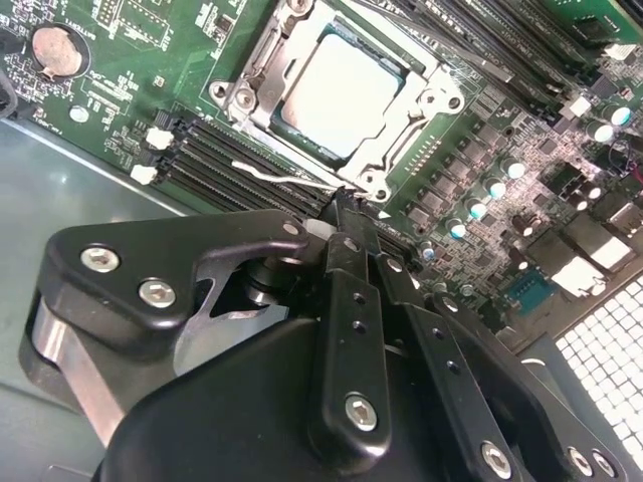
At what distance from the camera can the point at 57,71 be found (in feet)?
0.575

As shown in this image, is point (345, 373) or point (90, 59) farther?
point (90, 59)

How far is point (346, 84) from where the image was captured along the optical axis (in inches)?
6.88

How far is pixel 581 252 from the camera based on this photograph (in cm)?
19.8

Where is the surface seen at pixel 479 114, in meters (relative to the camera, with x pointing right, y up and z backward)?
(0.076, 0.059, -0.188)

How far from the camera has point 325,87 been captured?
176mm

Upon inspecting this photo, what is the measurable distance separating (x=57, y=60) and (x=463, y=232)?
20.9cm

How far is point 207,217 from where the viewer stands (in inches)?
3.80

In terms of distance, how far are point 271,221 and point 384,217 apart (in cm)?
11.9

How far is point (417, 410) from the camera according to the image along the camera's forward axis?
0.076 m

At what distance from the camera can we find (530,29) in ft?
0.552

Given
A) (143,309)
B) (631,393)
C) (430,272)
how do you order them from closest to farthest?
(143,309) → (631,393) → (430,272)

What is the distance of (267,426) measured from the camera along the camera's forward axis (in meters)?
0.061

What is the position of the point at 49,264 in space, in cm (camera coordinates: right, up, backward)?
(-4.5, -0.4, -6.6)

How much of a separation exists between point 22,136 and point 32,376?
0.519 feet

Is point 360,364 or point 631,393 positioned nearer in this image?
point 360,364

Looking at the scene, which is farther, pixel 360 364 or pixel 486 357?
pixel 486 357

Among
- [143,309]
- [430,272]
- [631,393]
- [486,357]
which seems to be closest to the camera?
[143,309]

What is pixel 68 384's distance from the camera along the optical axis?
0.075 m

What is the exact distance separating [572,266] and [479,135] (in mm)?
81

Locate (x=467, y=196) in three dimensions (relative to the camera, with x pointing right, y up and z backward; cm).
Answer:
(7.8, 2.3, -20.9)

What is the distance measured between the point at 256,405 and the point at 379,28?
16.2 centimetres

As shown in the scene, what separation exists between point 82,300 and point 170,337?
15mm
